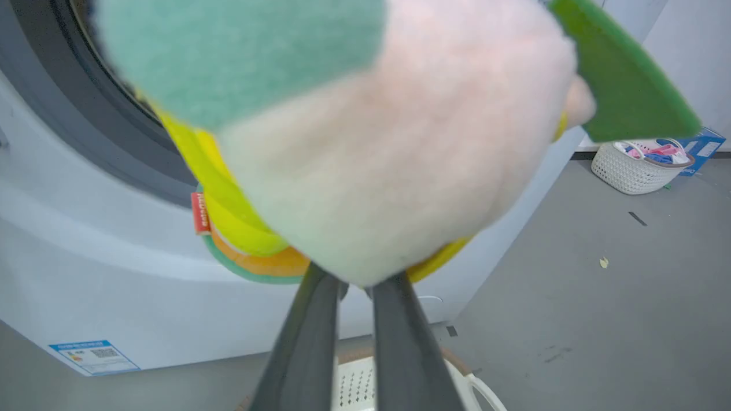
Estimate depth: point (652,333). I need it in m.
Answer:
roughly 0.606 metres
Which is at a greater distance from the camera, point (100,159) or point (582,397)?
Answer:
point (582,397)
Identify whichever of point (533,328) and point (657,201) lies farther from the camera.
Answer:
point (657,201)
Along the optical axis, what's the offset from point (98,281) to point (572,362)? I need it in m.
Answer:
roughly 0.272 metres
how far apart point (582,397) and point (100,159)
I need it in m.
Answer:
roughly 0.754 metres
